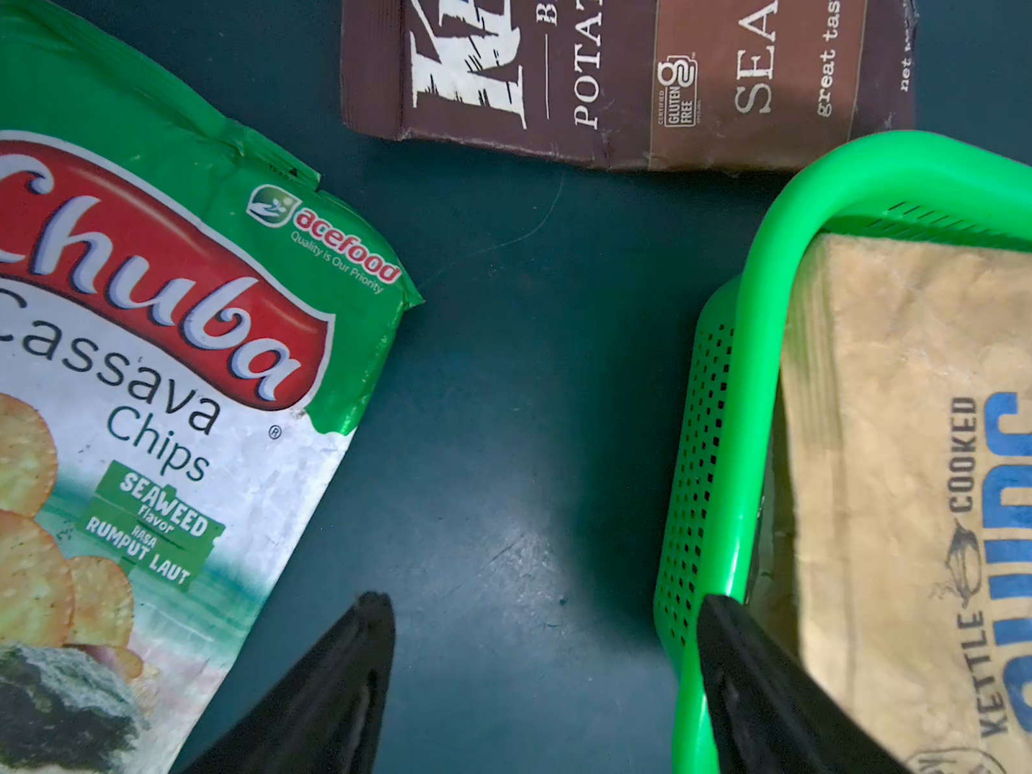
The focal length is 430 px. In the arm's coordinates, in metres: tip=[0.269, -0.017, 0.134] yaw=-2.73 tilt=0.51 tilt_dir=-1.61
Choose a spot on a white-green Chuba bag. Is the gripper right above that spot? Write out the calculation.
White-green Chuba bag: pixel (103, 401)
Where the gripper would land: (488, 480)
Error right in the picture: about -0.150 m
Error up in the picture: about 0.041 m
Picture right, in the arm's axes = (cos(yaw), sin(yaw)) = (cos(-2.73), sin(-2.73)) = (-0.916, -0.400)
Picture up, in the arm's axes = (-sin(yaw), cos(yaw)) = (0.400, -0.916)
Move = error right * picture right + error up * picture up = -0.150 * (-0.916, -0.400) + 0.041 * (0.400, -0.916) = (0.154, 0.022) m
New position = tip + move = (0.269, -0.017) + (0.154, 0.022) = (0.423, 0.005) m
Length of the move = sqrt(0.154^2 + 0.022^2) = 0.156 m
Lined up (within 0.02 m)? 0.156 >= 0.02, so no
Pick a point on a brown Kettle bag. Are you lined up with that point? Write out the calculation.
Brown Kettle bag: pixel (638, 82)
Where the gripper would land: (488, 480)
Error right in the picture: about 0.072 m
Error up in the picture: about 0.183 m
Picture right, in the arm's axes = (cos(yaw), sin(yaw)) = (cos(-2.73), sin(-2.73)) = (-0.916, -0.400)
Picture up, in the arm's axes = (-sin(yaw), cos(yaw)) = (0.400, -0.916)
Move = error right * picture right + error up * picture up = 0.072 * (-0.916, -0.400) + 0.183 * (0.400, -0.916) = (0.007, -0.196) m
New position = tip + move = (0.269, -0.017) + (0.007, -0.196) = (0.276, -0.213) m
Length of the move = sqrt(0.007^2 + (-0.196)^2) = 0.196 m
Lined up (within 0.02 m)? 0.196 >= 0.02, so no
